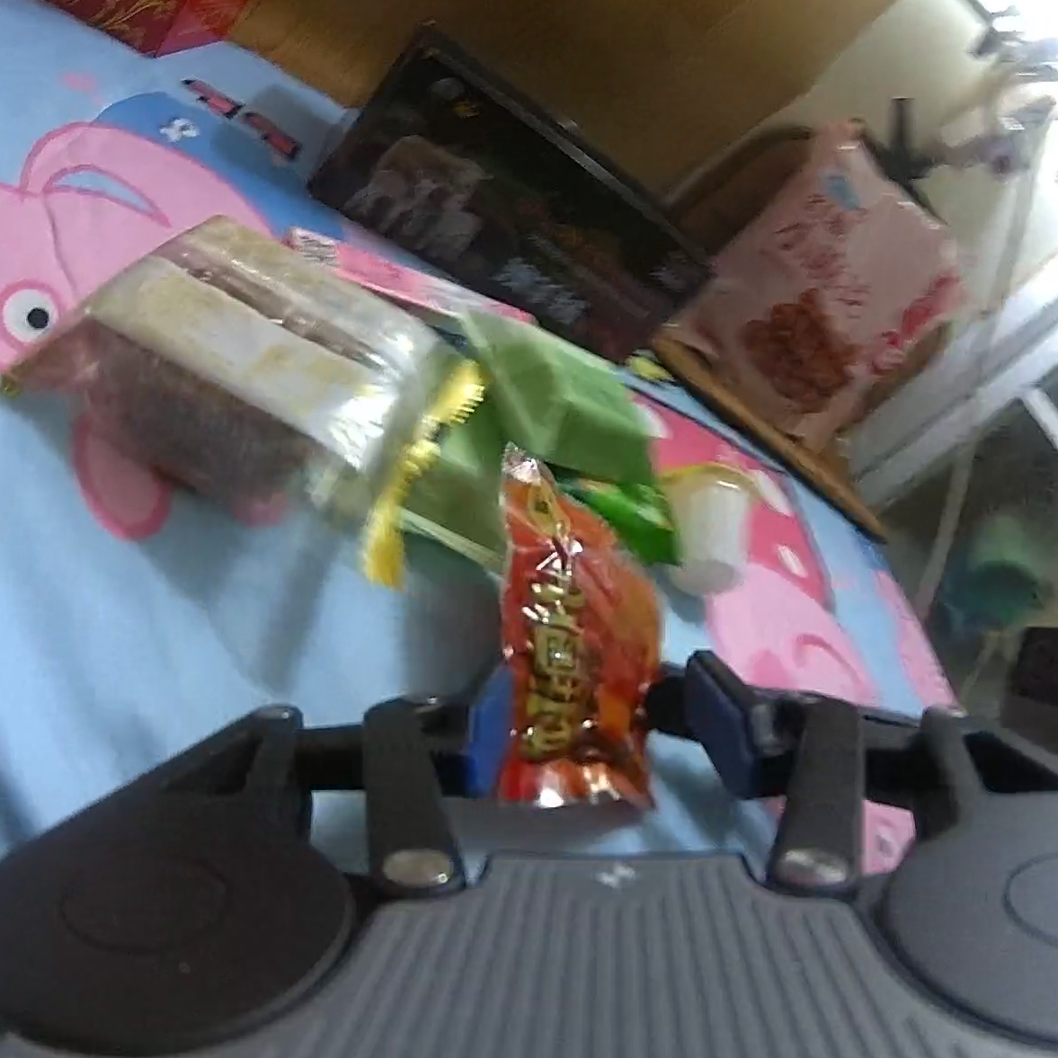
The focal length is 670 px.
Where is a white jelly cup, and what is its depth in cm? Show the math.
Pixel: (712, 524)
Opposite edges: (708, 463), (718, 594)
Apparent size = √((718 - 708)² + (594 - 463)²) = 131 px
True size ≈ 5.5 cm
Distance = focal length · true size / apparent size = 670 · 5.5 / 131 = 28.1 cm
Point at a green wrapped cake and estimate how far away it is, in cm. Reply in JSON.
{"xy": [564, 385], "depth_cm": 20.9}
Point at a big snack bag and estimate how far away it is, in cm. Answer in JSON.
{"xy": [833, 317], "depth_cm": 49.4}
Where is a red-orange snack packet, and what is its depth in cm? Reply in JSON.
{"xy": [577, 641], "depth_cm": 14.6}
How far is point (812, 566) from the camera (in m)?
0.42
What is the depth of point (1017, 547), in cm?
64.3
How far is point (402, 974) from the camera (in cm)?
4.5
